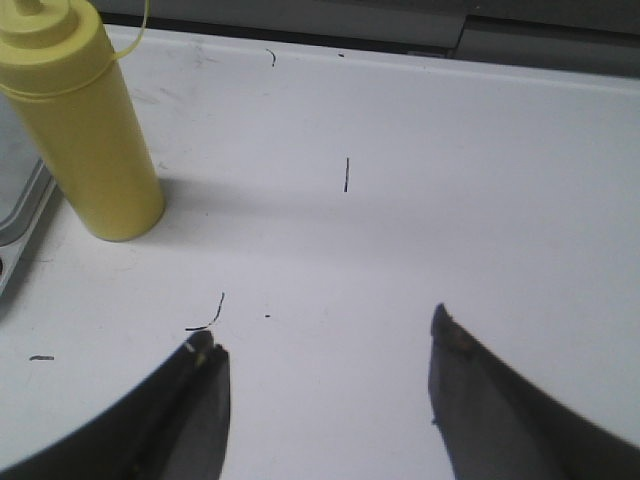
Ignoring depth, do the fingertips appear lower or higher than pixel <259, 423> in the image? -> higher
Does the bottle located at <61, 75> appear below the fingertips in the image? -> no
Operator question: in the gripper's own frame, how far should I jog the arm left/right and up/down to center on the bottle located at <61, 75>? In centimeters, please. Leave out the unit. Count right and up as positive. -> [-13.2, 5.5]
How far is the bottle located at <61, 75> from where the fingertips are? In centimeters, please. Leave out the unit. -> 21.5
